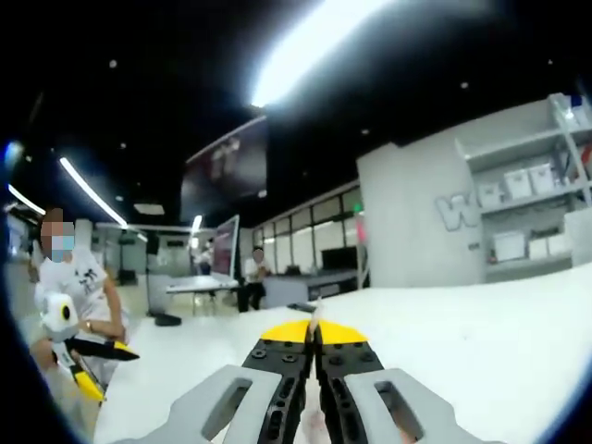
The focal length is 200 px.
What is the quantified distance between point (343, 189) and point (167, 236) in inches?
186.23

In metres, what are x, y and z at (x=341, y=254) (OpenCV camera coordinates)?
(0.527, 0.390, 3.138)

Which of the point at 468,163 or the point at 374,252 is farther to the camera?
the point at 374,252

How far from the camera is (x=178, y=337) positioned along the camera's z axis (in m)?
0.382

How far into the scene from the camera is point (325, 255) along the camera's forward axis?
11.192 ft

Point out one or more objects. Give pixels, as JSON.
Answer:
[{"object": "person", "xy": [79, 296]}]

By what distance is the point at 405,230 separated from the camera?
2509 mm

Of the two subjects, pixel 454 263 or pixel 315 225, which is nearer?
pixel 454 263

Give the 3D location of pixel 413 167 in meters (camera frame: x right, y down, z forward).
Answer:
(1.542, -0.938, 2.517)

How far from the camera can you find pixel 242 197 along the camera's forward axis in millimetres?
682

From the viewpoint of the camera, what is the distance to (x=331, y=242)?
433.2 centimetres

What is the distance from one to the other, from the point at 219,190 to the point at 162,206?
4791 mm

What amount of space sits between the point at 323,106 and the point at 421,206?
6.225 ft

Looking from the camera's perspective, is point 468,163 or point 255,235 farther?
point 255,235

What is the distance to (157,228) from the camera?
4.211m

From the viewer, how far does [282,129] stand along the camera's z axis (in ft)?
8.276

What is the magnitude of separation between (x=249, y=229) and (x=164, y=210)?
2.730 metres

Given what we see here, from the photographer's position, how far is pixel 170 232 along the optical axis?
14.491 feet
